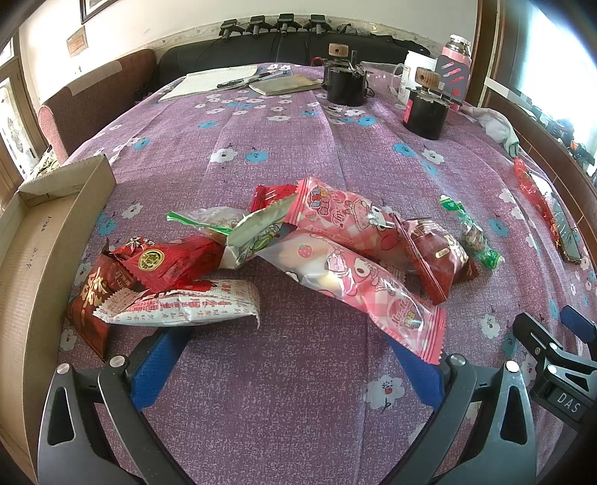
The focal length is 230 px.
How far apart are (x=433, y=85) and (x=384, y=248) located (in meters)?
0.256

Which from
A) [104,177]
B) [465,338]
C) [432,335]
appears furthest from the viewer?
[104,177]

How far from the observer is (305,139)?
21.1 cm

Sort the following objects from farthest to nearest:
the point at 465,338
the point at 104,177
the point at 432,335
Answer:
the point at 104,177 > the point at 465,338 > the point at 432,335

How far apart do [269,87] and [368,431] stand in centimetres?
44.5

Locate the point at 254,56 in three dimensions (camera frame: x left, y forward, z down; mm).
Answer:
(195, 1005, -1100)

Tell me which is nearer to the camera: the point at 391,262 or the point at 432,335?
the point at 432,335

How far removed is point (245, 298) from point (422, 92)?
318 mm

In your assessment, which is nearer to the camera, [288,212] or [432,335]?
[432,335]

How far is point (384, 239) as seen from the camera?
11.3 centimetres

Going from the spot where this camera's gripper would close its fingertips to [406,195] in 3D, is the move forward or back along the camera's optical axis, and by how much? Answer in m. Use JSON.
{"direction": "forward", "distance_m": 0.037}

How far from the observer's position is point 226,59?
1014 mm

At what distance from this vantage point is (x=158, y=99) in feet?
1.170

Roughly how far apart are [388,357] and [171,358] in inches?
4.11

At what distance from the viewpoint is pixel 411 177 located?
0.591 ft

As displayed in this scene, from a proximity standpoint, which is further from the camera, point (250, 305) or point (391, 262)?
point (391, 262)

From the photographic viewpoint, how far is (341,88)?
271 millimetres

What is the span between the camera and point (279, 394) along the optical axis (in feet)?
0.296

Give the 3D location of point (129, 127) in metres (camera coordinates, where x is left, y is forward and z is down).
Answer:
(0.258, 0.273, -0.192)

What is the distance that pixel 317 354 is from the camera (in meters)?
0.102

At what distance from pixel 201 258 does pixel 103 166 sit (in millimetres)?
164

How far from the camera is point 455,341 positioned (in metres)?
0.099

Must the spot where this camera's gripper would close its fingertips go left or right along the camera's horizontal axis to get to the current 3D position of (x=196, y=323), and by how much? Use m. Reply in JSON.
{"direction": "left", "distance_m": 0.038}

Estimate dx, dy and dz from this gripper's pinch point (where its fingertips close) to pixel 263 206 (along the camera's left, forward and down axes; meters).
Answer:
(0.015, 0.015, -0.059)

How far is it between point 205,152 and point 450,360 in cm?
24.2

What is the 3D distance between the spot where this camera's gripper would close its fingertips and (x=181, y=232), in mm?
86

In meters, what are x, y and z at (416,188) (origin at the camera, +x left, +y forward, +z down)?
(-0.112, 0.173, -0.049)
